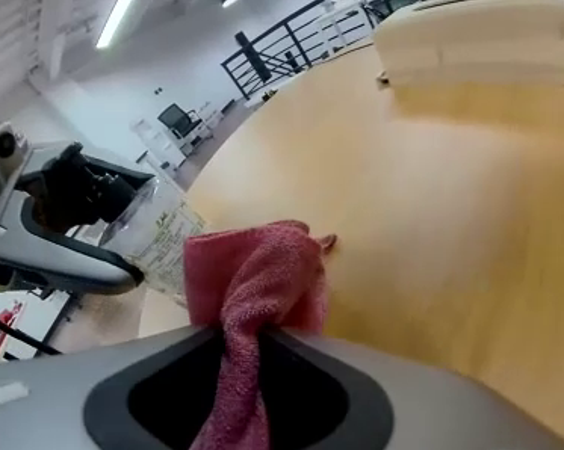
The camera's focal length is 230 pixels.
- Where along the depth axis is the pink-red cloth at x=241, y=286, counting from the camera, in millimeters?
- ~108 millimeters
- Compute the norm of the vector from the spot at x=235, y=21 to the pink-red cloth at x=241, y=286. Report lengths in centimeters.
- ~660.0 centimeters
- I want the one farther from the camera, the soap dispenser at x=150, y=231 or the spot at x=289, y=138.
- The spot at x=289, y=138
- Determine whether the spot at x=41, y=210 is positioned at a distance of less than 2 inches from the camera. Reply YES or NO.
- NO
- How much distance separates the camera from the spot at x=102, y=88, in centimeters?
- ~276.1 centimeters
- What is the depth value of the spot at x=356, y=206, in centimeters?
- ~19.4 centimeters
